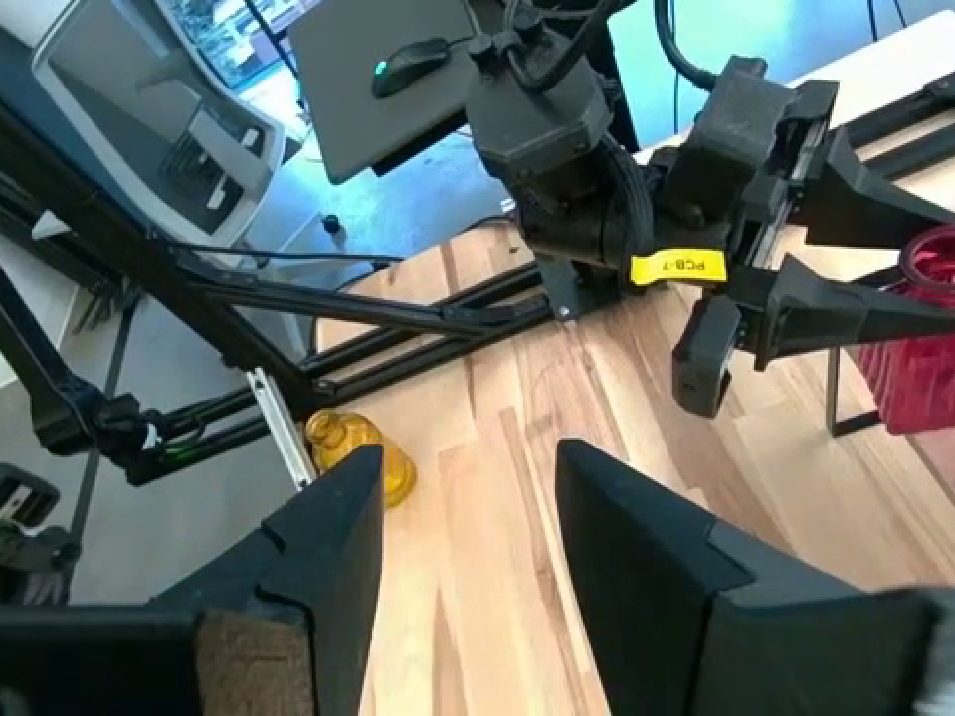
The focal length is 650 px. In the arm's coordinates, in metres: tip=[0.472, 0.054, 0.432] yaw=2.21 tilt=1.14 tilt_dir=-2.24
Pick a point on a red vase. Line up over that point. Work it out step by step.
Red vase: pixel (940, 376)
Going straight down, the gripper lands: below the image
Offset right in the image ≈ 0.148 m
Offset up in the image ≈ 0.142 m
Image right, in the arm's axes = (cos(yaw), sin(yaw)) = (cos(2.21), sin(2.21)) = (-0.597, 0.803)
Image up, in the arm's axes = (-sin(yaw), cos(yaw)) = (-0.803, -0.597)
Move = offset right × image right + offset up × image up = 0.148 × (-0.597, 0.803) + 0.142 × (-0.803, -0.597) = (-0.202, 0.034) m
Target = tip + move = (0.472, 0.054) + (-0.202, 0.034) = (0.270, 0.088) m
Distance to move = √((-0.202)² + 0.034²) = 0.205 m
Already lined up (within 0.02 m)? 0.205 ≥ 0.02, so no
